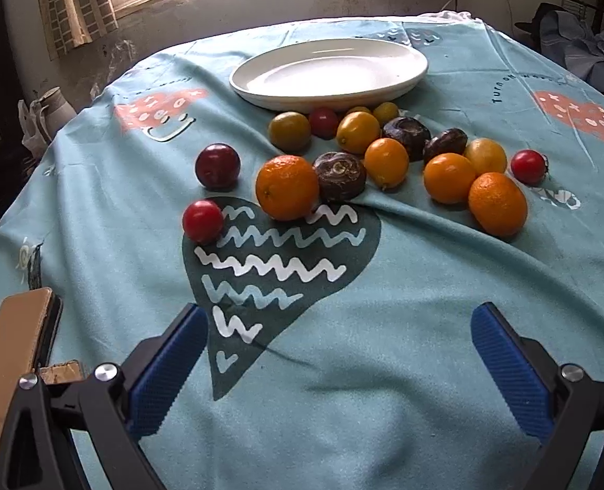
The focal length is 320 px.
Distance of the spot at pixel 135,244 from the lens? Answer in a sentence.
It's roughly 9.2 inches from the lens.
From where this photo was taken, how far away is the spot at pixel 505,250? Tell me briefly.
Somewhere near 6.6 inches.
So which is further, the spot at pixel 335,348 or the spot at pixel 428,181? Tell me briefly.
the spot at pixel 428,181
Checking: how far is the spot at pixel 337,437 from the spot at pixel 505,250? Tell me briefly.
Somewhere around 5.6 inches.
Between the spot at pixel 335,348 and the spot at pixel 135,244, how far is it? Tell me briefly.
Estimated: 7.0 inches.
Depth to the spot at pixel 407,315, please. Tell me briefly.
Maybe 6.4 inches.
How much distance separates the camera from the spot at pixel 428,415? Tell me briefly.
Depth: 4.9 inches.
